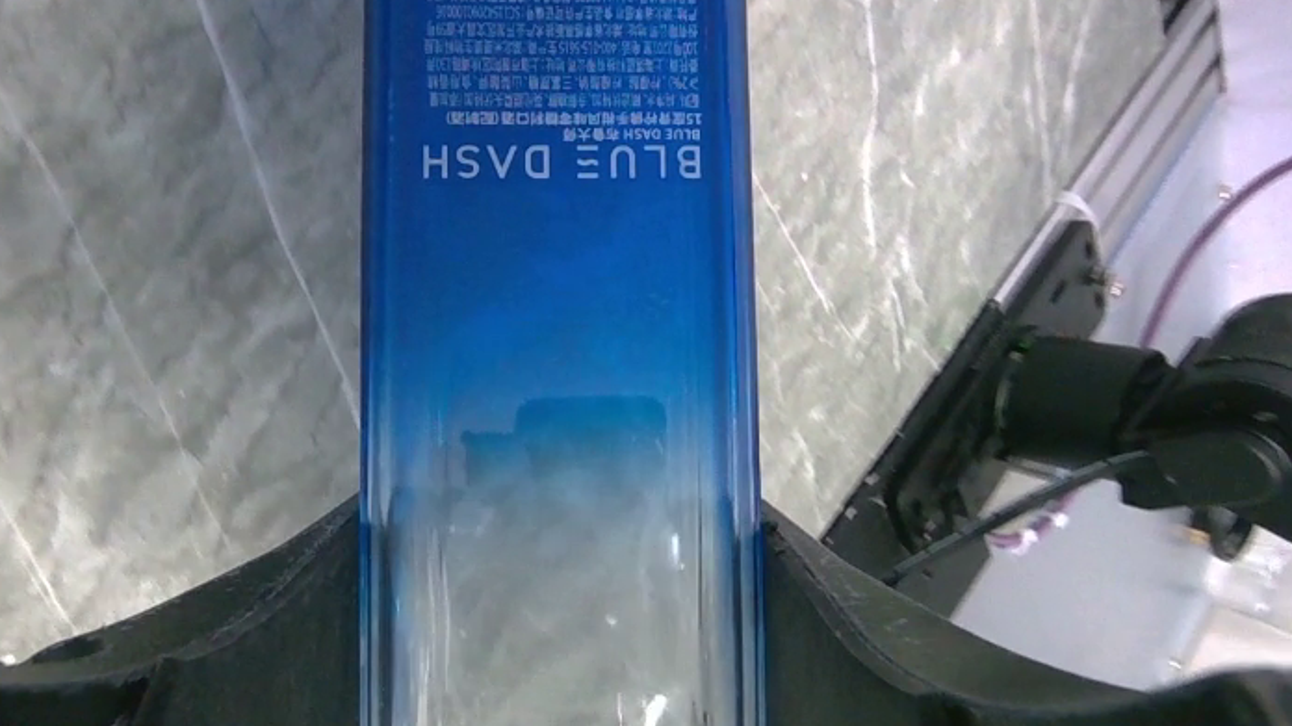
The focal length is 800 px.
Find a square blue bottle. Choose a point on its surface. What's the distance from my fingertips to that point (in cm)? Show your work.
Where the fingertips would meet: at (575, 509), depth ~ 14.9 cm
Square blue bottle: at (559, 494), depth ~ 11.7 cm
Forward = object depth - fingertip depth = 11.7 - 14.9 = -3.2 cm
Right of the fingertips ~ -0.1 cm
Down from the fingertips ~ -0.6 cm
Straight-line distance = sqrt(forward**2 + right**2 + down**2) = sqrt((-3.2)**2 + (-0.1)**2 + (-0.6)**2) = 3.3 cm
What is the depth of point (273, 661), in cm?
8.8
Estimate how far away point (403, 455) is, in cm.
11.5
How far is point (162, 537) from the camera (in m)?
0.185
